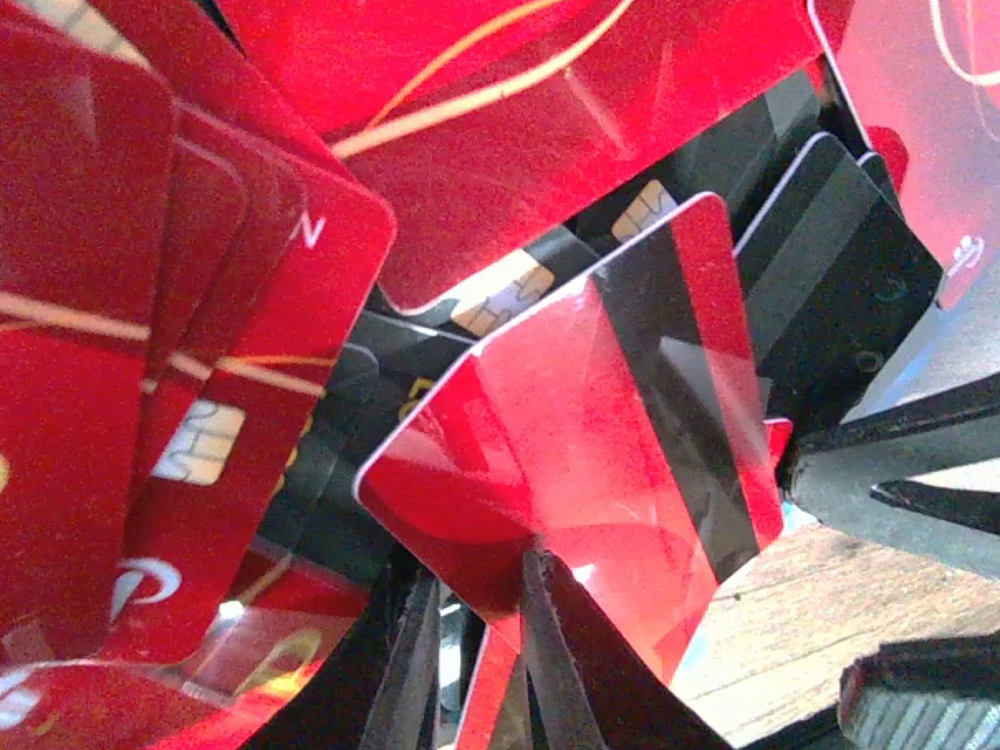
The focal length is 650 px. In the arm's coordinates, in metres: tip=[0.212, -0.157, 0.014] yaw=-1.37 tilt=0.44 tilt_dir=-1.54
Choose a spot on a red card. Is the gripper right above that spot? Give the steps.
Red card: at (45, 116)
Where the gripper would land: (481, 594)
Offset right in the image: about -0.035 m
Offset up in the image: about 0.070 m
Image right, in the arm's axes = (cos(yaw), sin(yaw)) = (cos(-1.37), sin(-1.37)) = (0.199, -0.980)
Image up, in the arm's axes = (-sin(yaw), cos(yaw)) = (0.980, 0.199)
Move = offset right * image right + offset up * image up = -0.035 * (0.199, -0.980) + 0.070 * (0.980, 0.199) = (0.062, 0.048) m
New position = tip + move = (0.212, -0.157) + (0.062, 0.048) = (0.274, -0.109) m
Length of the move = sqrt(0.062^2 + 0.048^2) = 0.078 m
Lined up (within 0.02 m)? 0.078 >= 0.02, so no
